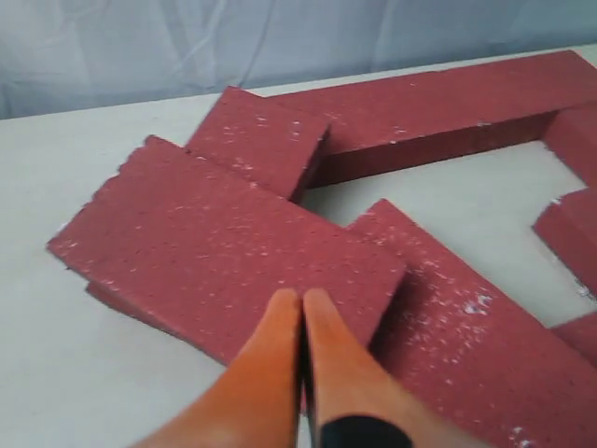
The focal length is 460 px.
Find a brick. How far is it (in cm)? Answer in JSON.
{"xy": [177, 237], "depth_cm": 34.2}
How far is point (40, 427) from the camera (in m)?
0.347
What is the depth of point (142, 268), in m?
0.331
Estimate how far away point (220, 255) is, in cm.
33.5
